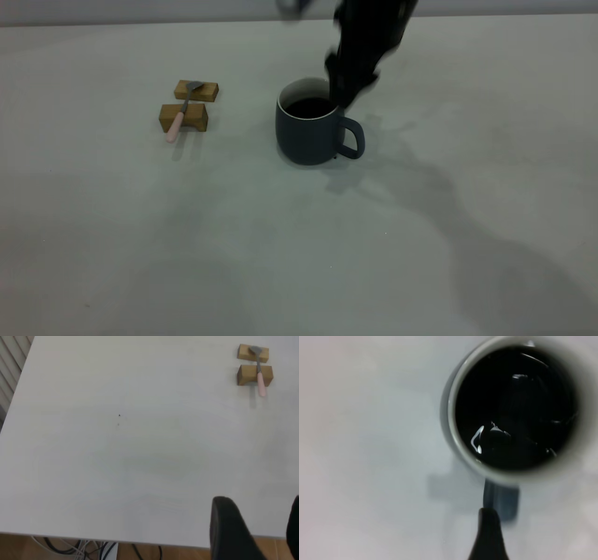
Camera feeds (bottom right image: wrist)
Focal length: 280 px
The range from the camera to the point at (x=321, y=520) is 28.3 cm.
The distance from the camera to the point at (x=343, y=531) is 28.5 cm.
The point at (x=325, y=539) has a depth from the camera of 28.7 cm.
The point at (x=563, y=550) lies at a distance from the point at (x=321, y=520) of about 24.2 cm.
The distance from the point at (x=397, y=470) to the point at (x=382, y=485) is 2.1 cm.
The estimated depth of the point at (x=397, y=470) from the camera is 27.4 cm.
